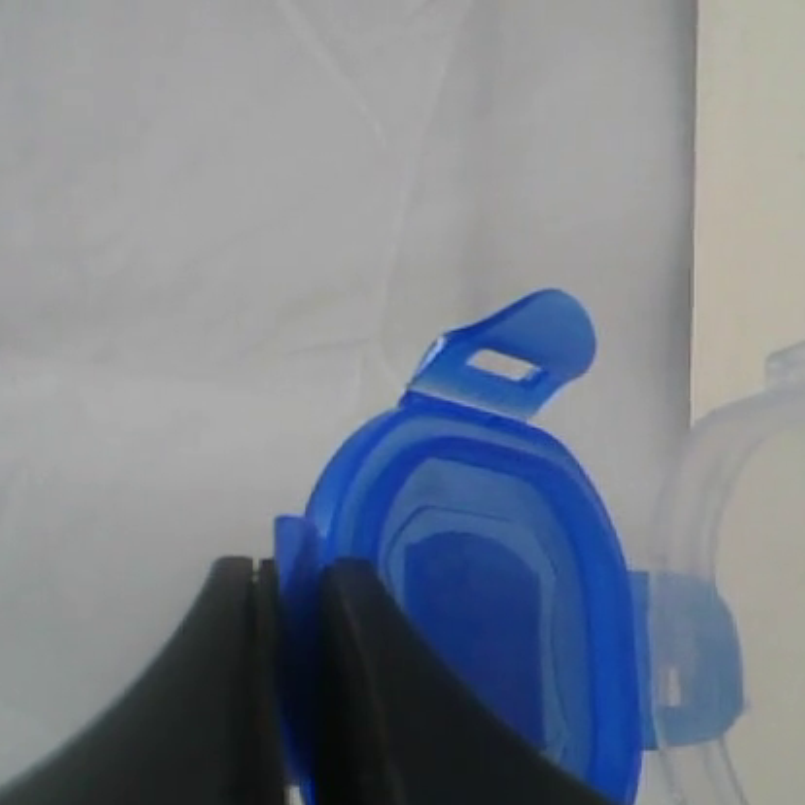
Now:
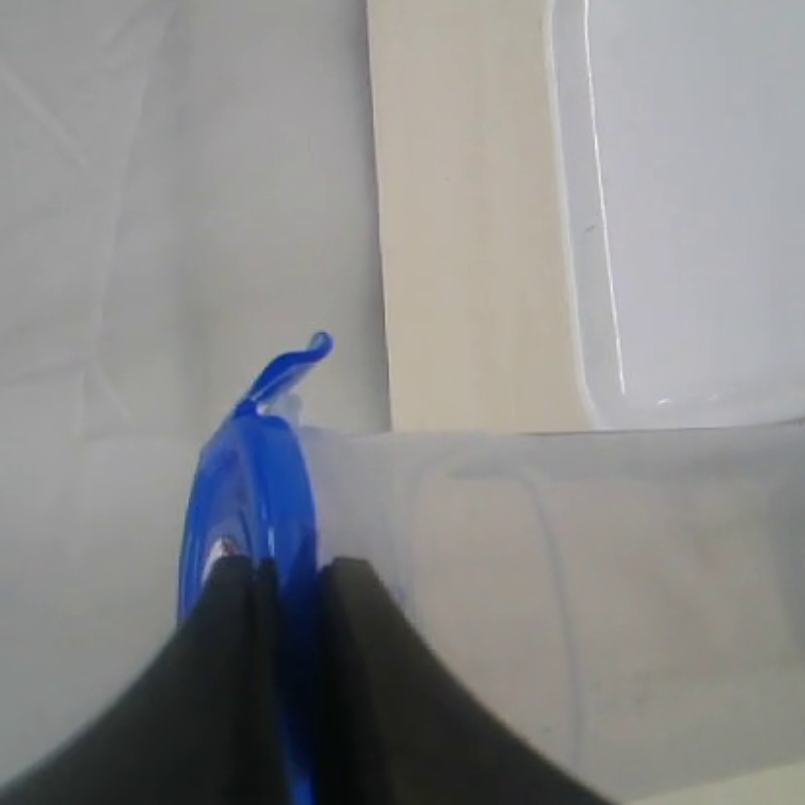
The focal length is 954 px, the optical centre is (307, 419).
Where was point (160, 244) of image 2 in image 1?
[451, 220]
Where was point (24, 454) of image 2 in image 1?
[297, 425]
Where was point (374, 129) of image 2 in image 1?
[699, 104]
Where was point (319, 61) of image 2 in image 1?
[641, 29]
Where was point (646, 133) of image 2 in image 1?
out of view
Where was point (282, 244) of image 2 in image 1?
[581, 226]
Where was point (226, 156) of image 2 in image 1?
[529, 130]
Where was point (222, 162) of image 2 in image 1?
[524, 136]
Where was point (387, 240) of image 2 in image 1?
[705, 227]
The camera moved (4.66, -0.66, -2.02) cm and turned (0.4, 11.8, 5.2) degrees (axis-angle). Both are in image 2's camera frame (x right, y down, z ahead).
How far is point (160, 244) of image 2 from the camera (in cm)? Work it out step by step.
In image 1: (451, 220)
Lens distortion: small
With the camera's turn undone = (451, 220) rotated by (-0.4, -11.8, -5.2) degrees = (235, 225)
Shift in x = 235 - 160 = 75 px
Pixels from centre = 235 - 307 = -72 px
Depth = (focal length · move right - pixels from centre · move ahead) / shift = (954 · 4.66 - (-72) · (-2.02)) / 75 = (4445.64 - 145.44) / 75 = 4300.2 / 75 = 57.3 cm
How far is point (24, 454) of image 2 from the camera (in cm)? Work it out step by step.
In image 1: (297, 425)
Lens distortion: small
With the camera's turn undone = (297, 425) rotated by (-0.4, -11.8, -5.2) degrees = (98, 442)
Shift in x = 98 - 24 = 74 px
Pixels from centre = 98 - 307 = -209 px
Depth = (focal length · move right - pixels from centre · move ahead) / shift = (954 · 4.66 - (-209) · (-2.02)) / 74 = (4445.64 - 422.18) / 74 = 4023.46 / 74 = 54.4 cm
